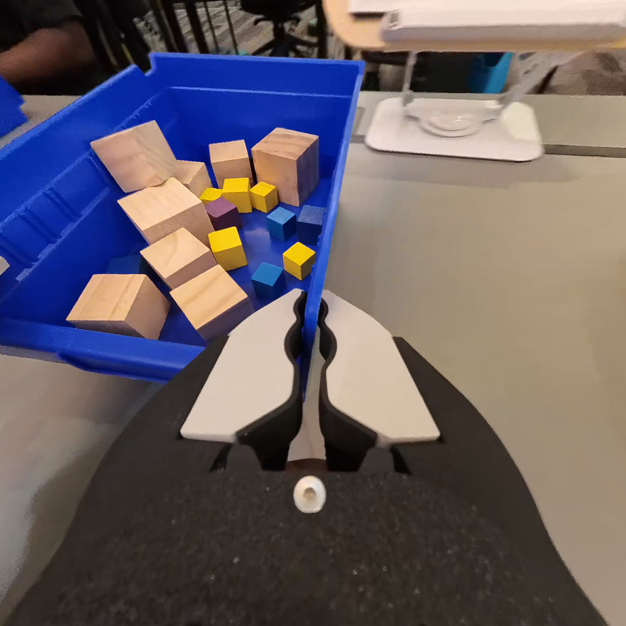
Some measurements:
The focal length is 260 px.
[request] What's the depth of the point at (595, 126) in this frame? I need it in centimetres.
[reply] 36.5 cm.
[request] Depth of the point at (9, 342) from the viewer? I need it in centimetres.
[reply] I'd say 14.3 cm.
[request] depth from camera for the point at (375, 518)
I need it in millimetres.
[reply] That's 46 mm.
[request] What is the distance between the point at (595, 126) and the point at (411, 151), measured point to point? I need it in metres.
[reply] The distance is about 0.260 m.
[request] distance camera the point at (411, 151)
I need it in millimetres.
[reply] 360 mm.
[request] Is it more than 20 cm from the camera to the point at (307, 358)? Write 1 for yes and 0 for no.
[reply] 0
